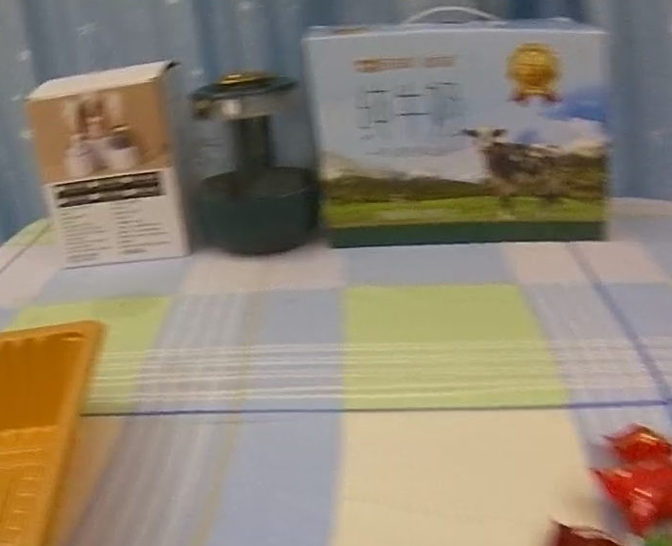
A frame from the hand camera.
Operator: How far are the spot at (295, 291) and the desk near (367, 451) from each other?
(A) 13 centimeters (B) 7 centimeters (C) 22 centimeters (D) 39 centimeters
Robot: (C) 22 centimeters
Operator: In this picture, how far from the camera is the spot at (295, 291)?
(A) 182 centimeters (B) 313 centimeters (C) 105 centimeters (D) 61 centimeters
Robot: (D) 61 centimeters
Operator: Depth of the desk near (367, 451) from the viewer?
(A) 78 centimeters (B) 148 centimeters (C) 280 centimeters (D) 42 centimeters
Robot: (D) 42 centimeters
